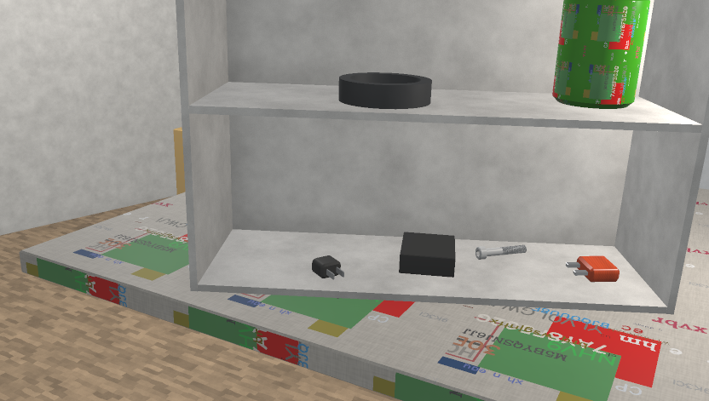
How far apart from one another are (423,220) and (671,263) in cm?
29.7

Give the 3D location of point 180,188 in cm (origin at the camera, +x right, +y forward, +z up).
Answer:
(-70.2, 268.0, 4.8)

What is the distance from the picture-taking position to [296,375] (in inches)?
79.03

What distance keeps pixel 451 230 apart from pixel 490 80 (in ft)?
0.65

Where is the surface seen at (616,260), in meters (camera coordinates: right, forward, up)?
(0.320, 0.815, -0.074)

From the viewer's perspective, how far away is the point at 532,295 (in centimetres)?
71.5

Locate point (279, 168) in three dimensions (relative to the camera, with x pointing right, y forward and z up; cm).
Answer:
(-9.5, 85.0, 4.1)

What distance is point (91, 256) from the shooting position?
2.621 feet

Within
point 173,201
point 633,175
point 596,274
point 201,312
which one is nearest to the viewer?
point 201,312

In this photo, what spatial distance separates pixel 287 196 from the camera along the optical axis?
861mm

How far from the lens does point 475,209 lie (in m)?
0.85

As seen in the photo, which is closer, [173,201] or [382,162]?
[382,162]

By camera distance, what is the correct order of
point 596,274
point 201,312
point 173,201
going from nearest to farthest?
point 201,312
point 596,274
point 173,201

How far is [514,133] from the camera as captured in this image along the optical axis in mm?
822

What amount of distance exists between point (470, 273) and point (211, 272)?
295 mm

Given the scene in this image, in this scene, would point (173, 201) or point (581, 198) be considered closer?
point (581, 198)

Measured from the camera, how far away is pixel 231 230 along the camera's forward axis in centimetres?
87.2

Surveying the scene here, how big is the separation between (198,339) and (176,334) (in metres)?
0.09

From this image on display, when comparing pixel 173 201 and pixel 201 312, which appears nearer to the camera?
pixel 201 312

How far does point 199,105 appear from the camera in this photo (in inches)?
26.03

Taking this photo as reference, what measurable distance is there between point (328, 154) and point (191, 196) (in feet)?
0.70

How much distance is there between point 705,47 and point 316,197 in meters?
0.47

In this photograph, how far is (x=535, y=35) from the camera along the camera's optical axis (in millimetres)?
786
